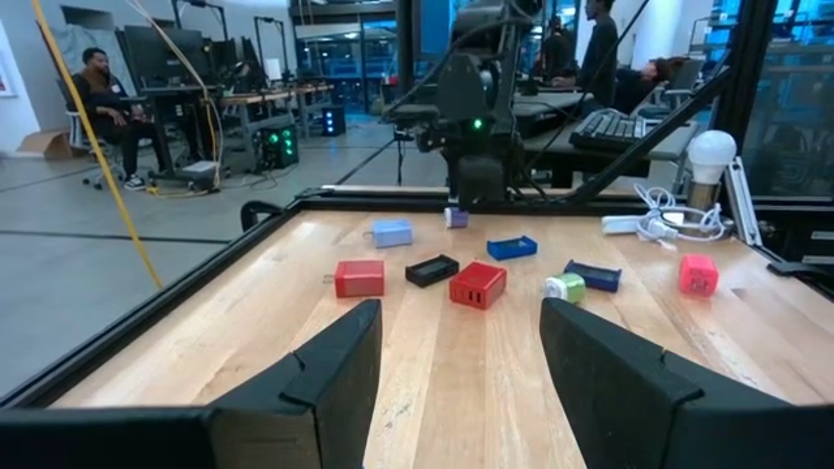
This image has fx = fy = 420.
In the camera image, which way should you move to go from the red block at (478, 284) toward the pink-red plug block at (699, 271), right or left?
right
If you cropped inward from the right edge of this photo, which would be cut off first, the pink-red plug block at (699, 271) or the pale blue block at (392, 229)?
the pink-red plug block
